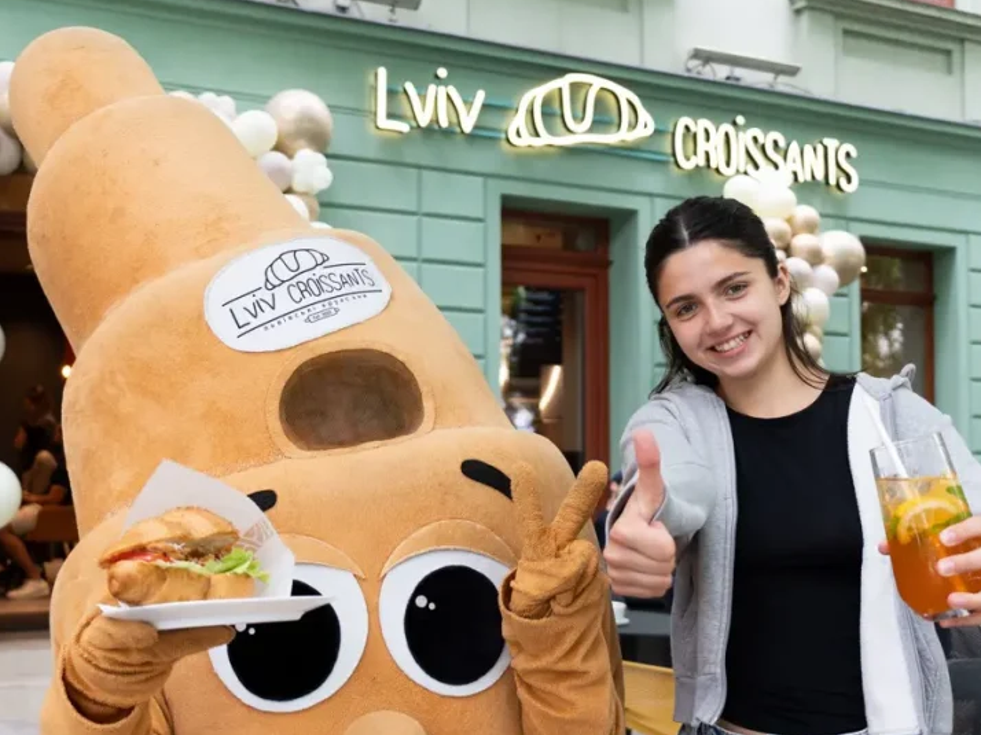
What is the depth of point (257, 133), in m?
5.52
